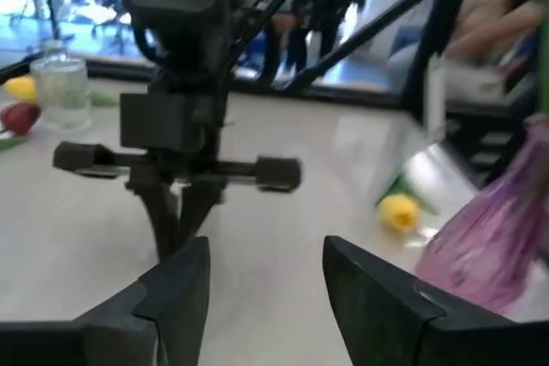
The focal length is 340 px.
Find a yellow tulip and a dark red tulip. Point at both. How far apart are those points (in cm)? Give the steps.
Yellow tulip: pixel (399, 209), depth ≈ 32.5 cm
Dark red tulip: pixel (18, 116), depth ≈ 41.8 cm
Offset across the image ≈ 43.7 cm
Depth offset = 41.8 - 32.5 = 9.3 cm
Distance = √(offset across the image² + depth offset²) = √(43.7² + 9.3²) = 44.7 cm
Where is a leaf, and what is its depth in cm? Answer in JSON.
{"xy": [101, 101], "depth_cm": 54.2}
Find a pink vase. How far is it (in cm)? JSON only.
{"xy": [481, 252], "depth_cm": 23.9}
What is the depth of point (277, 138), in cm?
50.4
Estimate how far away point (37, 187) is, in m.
0.355
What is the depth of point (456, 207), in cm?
39.6
